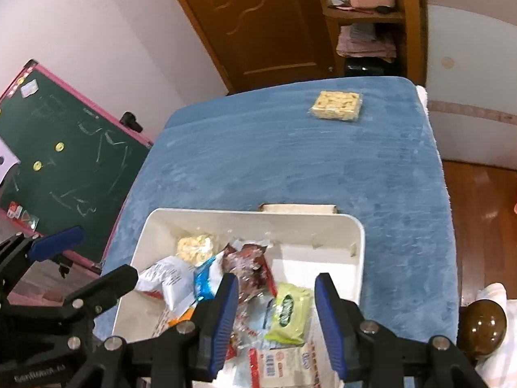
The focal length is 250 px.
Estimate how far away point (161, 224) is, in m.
0.374
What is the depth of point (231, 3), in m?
1.084
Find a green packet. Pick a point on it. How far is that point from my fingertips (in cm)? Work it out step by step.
Where the fingertips would meet: at (277, 283), depth: about 12.9 cm
Green packet: at (294, 300), depth: about 26.5 cm
Forward = object depth - fingertip depth = 26.5 - 12.9 = 13.6 cm
Right of the fingertips: about 2.0 cm
Down from the fingertips: about 5.9 cm
Straight-line distance = sqrt(forward^2 + right^2 + down^2) = sqrt(13.6^2 + 2.0^2 + 5.9^2) = 15.0 cm
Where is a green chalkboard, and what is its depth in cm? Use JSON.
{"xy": [82, 161], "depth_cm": 64.2}
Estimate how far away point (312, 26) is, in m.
1.155
